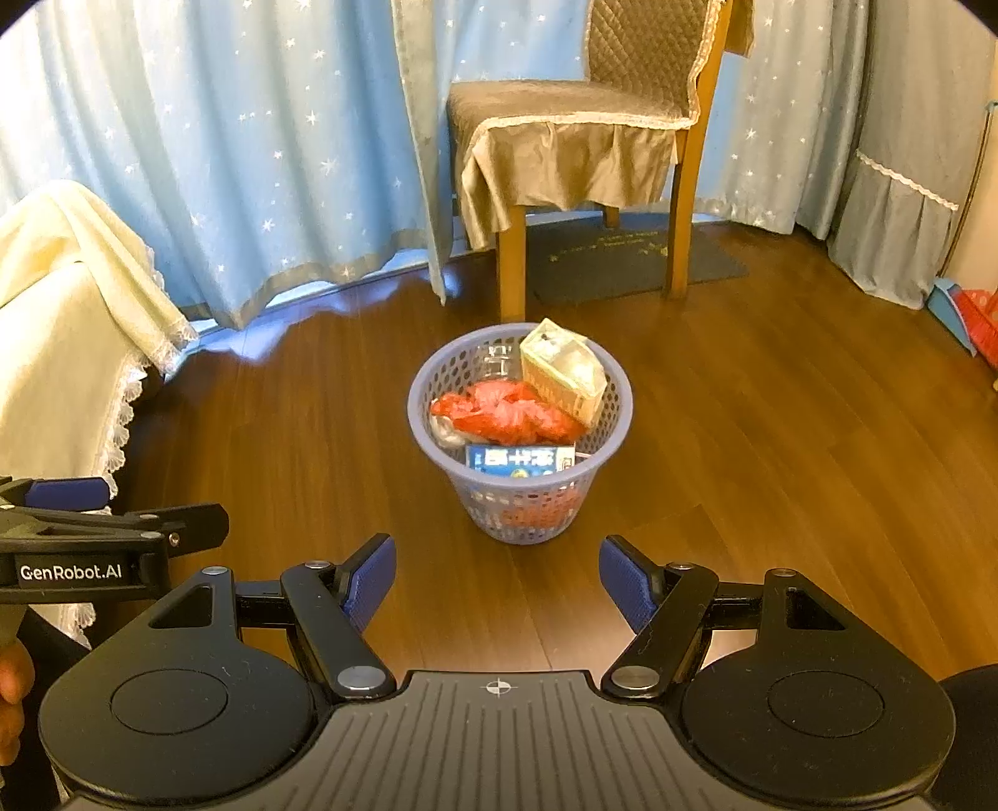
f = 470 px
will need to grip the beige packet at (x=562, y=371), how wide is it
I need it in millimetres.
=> 73 mm
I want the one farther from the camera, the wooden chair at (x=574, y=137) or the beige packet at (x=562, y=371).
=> the wooden chair
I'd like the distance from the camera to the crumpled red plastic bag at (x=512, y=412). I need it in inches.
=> 18.8 in
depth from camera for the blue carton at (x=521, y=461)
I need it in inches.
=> 20.0 in
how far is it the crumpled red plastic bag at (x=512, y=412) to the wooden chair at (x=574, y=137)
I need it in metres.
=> 0.459 m
